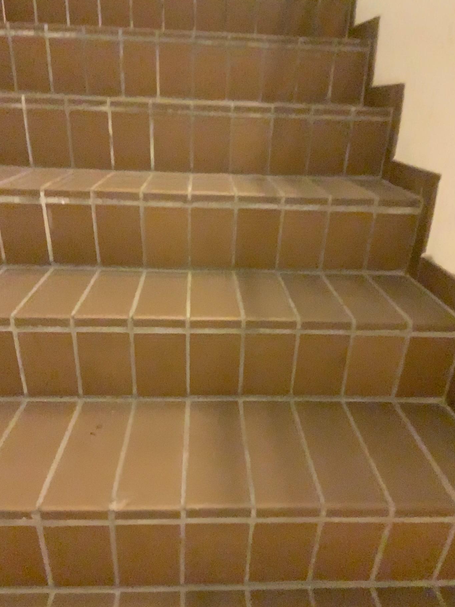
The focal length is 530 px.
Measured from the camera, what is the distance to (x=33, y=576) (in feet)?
2.76

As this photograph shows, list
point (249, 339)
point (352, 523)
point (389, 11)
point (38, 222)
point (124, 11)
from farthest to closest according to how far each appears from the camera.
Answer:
1. point (124, 11)
2. point (389, 11)
3. point (38, 222)
4. point (249, 339)
5. point (352, 523)

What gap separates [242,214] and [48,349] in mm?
501

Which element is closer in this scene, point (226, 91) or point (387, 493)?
point (387, 493)

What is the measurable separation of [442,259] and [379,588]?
0.63 m

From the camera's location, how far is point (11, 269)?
116 centimetres

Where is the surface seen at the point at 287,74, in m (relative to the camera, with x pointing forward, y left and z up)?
(1.57, -0.18, 0.69)

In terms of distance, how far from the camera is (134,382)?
1033 millimetres

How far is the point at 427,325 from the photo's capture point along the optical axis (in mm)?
997

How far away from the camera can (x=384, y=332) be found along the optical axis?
0.98 m

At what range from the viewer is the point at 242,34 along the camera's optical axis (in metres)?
1.62

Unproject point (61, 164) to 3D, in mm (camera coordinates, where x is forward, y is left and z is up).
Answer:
(1378, 434, 363)

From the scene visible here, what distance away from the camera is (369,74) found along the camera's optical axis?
5.22 feet

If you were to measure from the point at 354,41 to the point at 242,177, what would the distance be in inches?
25.6

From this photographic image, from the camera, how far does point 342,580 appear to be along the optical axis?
862mm

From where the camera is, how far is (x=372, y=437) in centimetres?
96

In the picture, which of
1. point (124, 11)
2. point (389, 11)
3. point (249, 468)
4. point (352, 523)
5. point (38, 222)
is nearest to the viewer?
point (352, 523)

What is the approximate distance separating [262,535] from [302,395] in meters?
0.31

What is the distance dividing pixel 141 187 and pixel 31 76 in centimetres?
69

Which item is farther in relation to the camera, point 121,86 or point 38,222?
point 121,86

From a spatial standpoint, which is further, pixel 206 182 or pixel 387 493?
pixel 206 182

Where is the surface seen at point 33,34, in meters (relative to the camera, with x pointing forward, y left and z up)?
(1.51, 0.56, 0.77)

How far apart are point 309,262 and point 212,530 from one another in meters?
0.65
